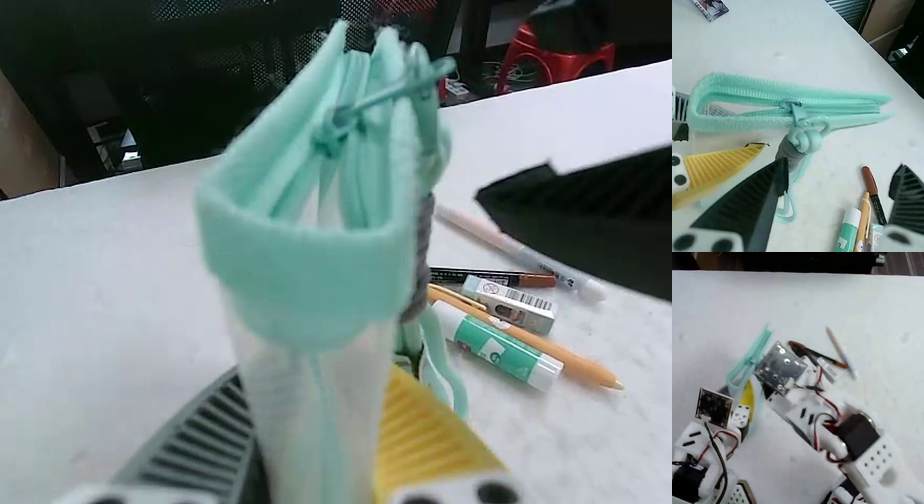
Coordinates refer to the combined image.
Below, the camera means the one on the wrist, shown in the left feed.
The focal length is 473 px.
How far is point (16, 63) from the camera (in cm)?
117.7
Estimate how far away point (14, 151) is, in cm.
103.5
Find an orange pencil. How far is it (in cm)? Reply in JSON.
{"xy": [580, 366], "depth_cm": 26.8}
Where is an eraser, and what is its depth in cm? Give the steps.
Location: (509, 302)
Edges: (502, 318), (514, 289)
Size in the image = sqrt((514 - 502)^2 + (318 - 289)^2) = 31 px
True size: about 2.0 cm
Depth = focal length * true size / size in the image = 473 * 2.0 / 31 = 30.5 cm
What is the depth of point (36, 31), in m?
1.161
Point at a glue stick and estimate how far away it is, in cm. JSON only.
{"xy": [493, 347], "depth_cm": 27.4}
